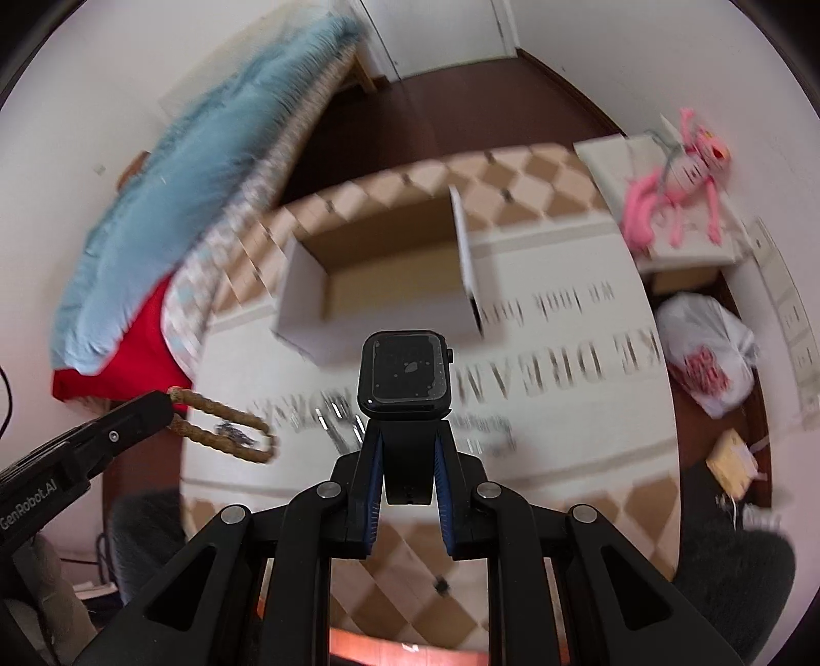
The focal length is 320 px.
### Does the black smartwatch at [405, 366] stretch wider than 2 cm? Yes or no?
yes

### Which is at less depth: the black smartwatch at [405, 366] or the box at [394, 269]?
the black smartwatch

